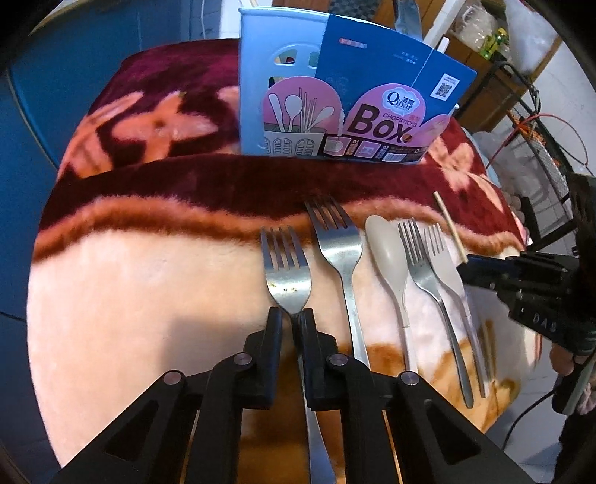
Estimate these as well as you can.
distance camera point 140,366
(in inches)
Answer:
About 3.8in.
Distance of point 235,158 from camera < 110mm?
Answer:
No.
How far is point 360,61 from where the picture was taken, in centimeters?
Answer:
About 9.1cm.
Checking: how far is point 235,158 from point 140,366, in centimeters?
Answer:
About 15.1cm.
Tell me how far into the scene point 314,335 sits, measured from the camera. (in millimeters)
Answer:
About 93mm.
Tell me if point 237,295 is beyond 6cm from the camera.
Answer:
Yes.
